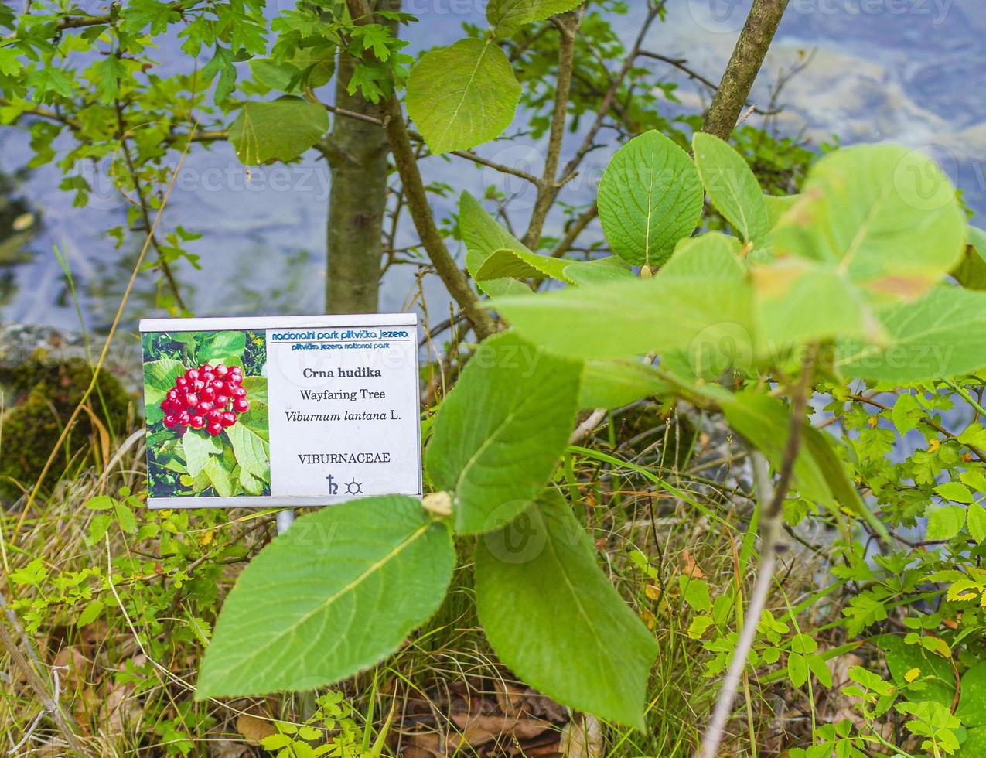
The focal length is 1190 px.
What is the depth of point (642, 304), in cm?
41.5
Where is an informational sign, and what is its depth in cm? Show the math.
Position in the image: (280, 410)
Endpoints: (146, 416), (416, 402)
Apparent span = √((416 - 146)² + (416 - 402)²) = 270 px
Actual span ≈ 16.1 cm
Depth = focal length · actual span / apparent span = 1190 · 16.1 / 270 = 71.0 cm
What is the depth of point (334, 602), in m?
0.47
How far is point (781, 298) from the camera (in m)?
0.39
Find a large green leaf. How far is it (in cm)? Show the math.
Position in the image: (638, 317)
Endpoints: (508, 319), (750, 313)
Apparent span = √((750 - 508)² + (319 - 313)²) = 242 px
Actual span ≈ 8.6 cm
Depth = focal length · actual span / apparent span = 1190 · 8.6 / 242 = 42.3 cm
